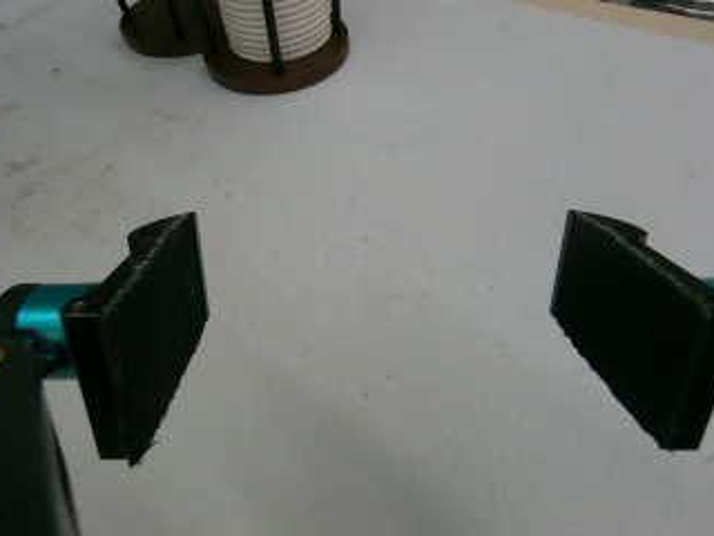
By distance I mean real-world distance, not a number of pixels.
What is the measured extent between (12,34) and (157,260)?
0.470 m

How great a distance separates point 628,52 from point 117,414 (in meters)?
0.380

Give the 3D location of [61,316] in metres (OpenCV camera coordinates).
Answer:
(-0.043, 0.007, 0.069)

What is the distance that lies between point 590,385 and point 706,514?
2.06 inches

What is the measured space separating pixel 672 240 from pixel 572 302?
0.167 m

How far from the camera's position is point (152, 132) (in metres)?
0.312

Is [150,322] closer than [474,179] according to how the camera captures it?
Yes

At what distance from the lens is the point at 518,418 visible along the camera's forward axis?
0.187m

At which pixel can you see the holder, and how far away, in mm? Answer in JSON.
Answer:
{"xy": [275, 70], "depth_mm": 320}

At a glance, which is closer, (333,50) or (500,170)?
(500,170)

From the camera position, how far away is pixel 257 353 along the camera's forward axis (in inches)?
8.25

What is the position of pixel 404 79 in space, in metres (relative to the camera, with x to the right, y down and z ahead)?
(0.032, -0.128, 0.329)

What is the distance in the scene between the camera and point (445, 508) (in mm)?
170

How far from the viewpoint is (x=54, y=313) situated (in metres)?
0.076

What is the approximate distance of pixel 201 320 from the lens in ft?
0.365

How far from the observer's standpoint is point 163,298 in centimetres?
8.9

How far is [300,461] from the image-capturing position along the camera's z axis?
181mm

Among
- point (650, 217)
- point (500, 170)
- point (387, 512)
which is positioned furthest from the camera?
point (500, 170)
